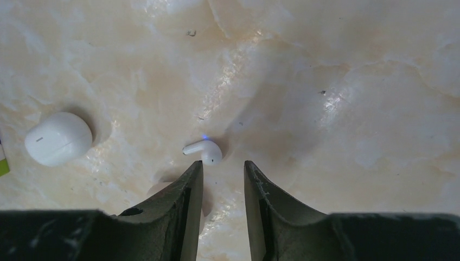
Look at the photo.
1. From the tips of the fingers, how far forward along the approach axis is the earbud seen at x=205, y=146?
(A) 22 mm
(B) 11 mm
(A)
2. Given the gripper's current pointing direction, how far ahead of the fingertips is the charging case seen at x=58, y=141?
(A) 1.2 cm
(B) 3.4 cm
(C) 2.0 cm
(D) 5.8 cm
(B)
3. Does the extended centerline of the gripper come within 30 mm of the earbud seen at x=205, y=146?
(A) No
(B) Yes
(B)
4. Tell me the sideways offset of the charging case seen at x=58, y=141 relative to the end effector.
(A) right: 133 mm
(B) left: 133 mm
(B)
